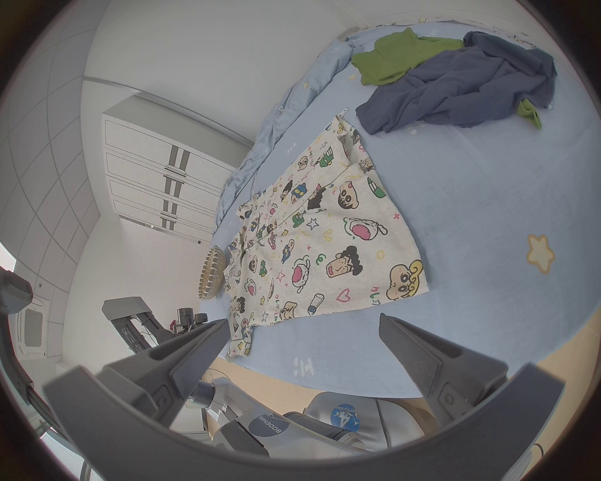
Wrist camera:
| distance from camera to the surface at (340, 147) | 26.3 cm |
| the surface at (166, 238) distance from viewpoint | 213.8 cm |
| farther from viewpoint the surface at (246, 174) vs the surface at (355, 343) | The surface at (246, 174) |
